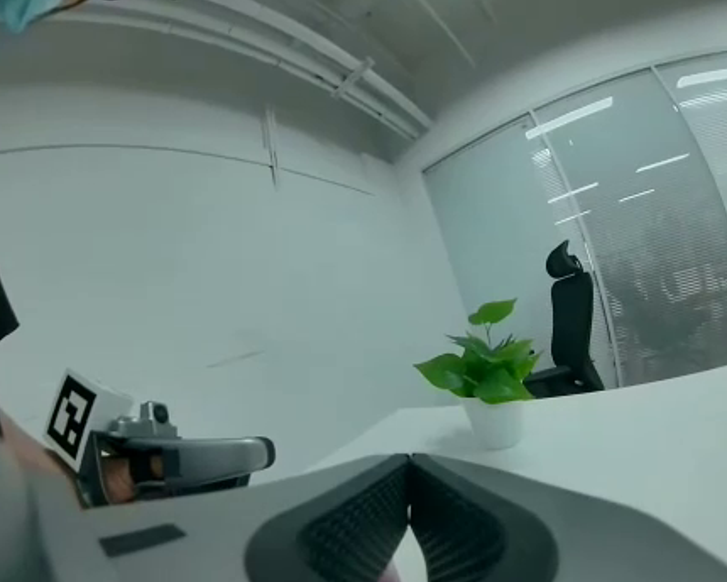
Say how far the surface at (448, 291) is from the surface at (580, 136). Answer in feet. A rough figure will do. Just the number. 6
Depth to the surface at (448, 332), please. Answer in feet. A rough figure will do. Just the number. 7
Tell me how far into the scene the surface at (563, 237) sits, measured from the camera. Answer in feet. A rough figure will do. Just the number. 5
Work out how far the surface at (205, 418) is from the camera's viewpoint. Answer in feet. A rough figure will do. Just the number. 3
